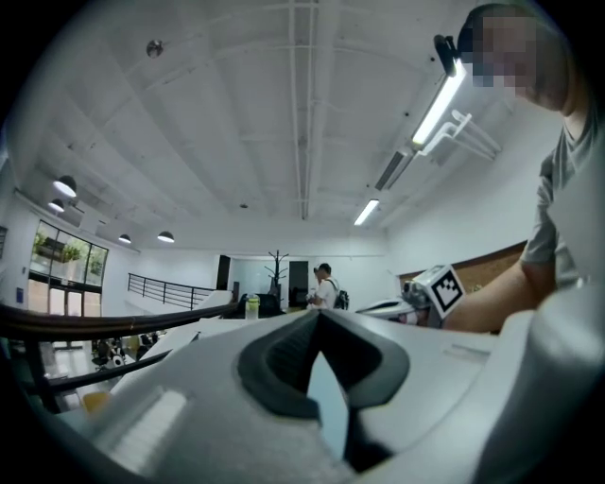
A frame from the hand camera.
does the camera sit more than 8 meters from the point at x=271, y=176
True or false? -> False
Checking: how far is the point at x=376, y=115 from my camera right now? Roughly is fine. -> 1.7 meters
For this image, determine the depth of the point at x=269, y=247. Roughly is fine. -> 4.7 meters
